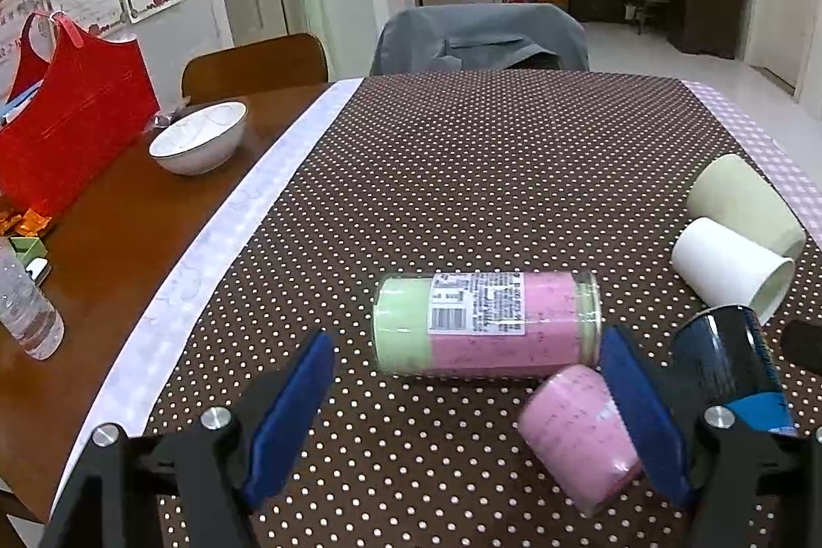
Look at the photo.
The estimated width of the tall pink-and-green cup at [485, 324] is 2.4 in.
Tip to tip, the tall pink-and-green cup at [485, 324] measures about 5.1 in.
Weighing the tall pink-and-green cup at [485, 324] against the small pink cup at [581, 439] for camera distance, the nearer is the small pink cup.
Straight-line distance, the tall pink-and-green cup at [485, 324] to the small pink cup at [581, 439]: 3.2 in.
